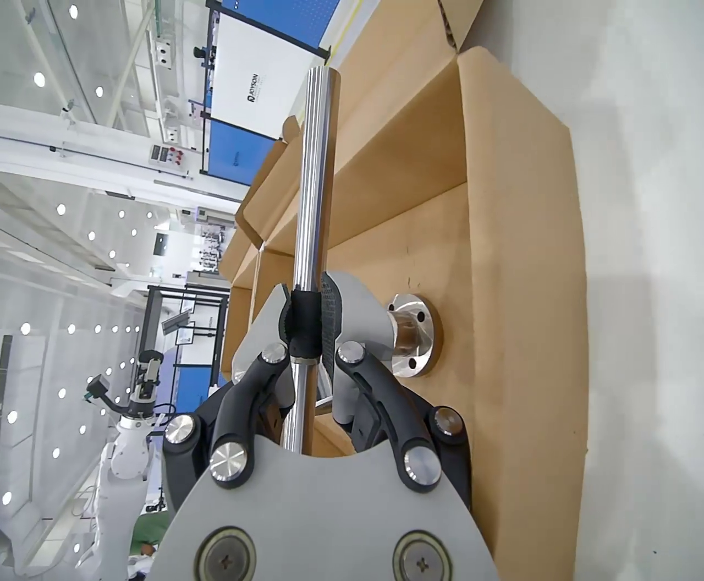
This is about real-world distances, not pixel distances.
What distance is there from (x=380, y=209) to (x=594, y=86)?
0.133 metres

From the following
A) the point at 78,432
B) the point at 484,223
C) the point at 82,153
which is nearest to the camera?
the point at 484,223

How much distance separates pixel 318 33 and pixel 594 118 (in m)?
3.479

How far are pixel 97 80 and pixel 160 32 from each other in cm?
113.8

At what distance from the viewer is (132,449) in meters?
0.569

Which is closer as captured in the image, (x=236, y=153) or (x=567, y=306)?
(x=567, y=306)

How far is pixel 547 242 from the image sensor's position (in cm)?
8.3

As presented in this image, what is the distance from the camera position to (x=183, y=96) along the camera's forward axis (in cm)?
392.6

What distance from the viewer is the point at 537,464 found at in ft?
0.224

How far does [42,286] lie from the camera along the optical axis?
346.0 cm

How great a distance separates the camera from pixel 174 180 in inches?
130.11

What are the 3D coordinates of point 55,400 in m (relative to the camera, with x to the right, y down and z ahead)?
(-4.225, 1.777, 3.724)

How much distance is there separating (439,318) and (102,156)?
157.65 inches

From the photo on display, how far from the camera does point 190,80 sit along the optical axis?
373.5 cm

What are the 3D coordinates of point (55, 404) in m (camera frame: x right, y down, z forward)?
(-4.227, 1.833, 3.711)

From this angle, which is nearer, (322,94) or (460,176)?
(322,94)

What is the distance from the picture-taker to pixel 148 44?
3.491 m

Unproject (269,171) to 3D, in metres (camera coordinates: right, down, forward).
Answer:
(-0.099, -0.160, 0.382)

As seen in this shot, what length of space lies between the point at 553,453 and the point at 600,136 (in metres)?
0.117

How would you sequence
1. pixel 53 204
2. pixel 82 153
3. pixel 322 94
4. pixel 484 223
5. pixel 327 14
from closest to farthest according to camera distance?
1. pixel 484 223
2. pixel 322 94
3. pixel 327 14
4. pixel 82 153
5. pixel 53 204

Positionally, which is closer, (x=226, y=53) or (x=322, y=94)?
(x=322, y=94)

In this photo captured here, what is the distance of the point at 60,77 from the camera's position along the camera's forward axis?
114.51 inches

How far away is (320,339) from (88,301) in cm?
586.5
